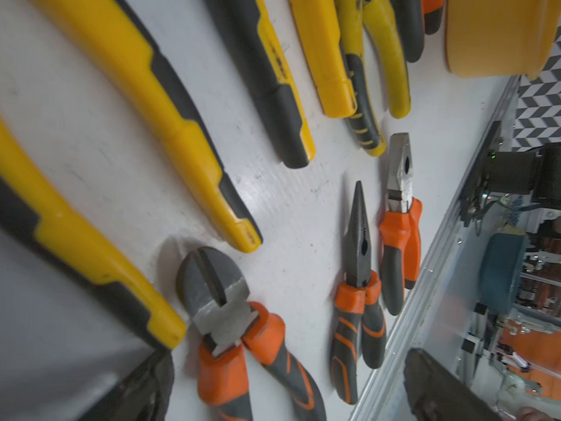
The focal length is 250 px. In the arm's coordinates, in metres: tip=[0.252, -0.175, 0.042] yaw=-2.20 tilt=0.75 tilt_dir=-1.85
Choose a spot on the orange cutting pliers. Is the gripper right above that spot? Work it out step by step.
Orange cutting pliers: pixel (225, 323)
Going straight down, the gripper lands at: (249, 332)
Offset right in the image ≈ -0.010 m
Offset up in the image ≈ 0.009 m
Image right, in the arm's axes = (cos(yaw), sin(yaw)) = (cos(-2.20), sin(-2.20)) = (-0.589, -0.808)
Image up, in the arm's axes = (-sin(yaw), cos(yaw)) = (0.808, -0.589)
Move = offset right * image right + offset up * image up = -0.010 * (-0.589, -0.808) + 0.009 * (0.808, -0.589) = (0.013, 0.003) m
New position = tip + move = (0.252, -0.175) + (0.013, 0.003) = (0.265, -0.172) m
Length of the move = sqrt(0.013^2 + 0.003^2) = 0.013 m
Lined up (within 0.02 m)? 0.013 < 0.02, so yes
